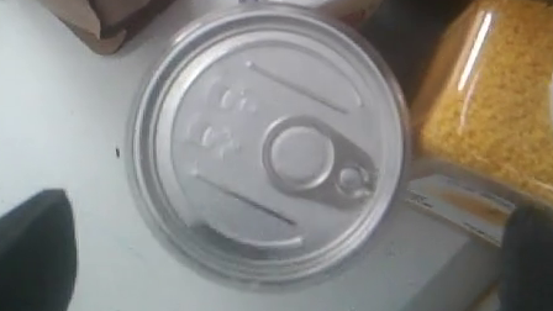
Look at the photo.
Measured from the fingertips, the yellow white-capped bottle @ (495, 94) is 70 mm away.
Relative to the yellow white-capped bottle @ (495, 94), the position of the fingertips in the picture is lower.
